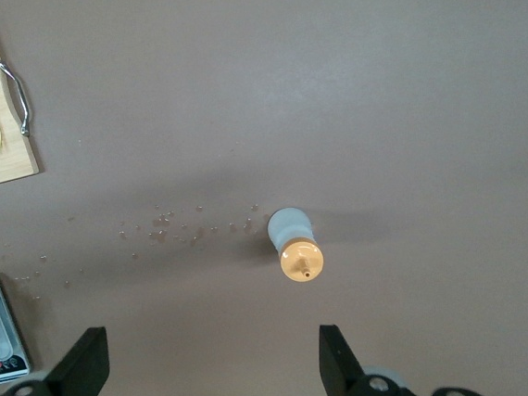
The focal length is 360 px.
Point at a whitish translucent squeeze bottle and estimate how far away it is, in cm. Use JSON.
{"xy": [288, 226], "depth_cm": 53.2}
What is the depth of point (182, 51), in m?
0.55
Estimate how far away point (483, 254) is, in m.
0.60
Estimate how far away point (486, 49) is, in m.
0.54
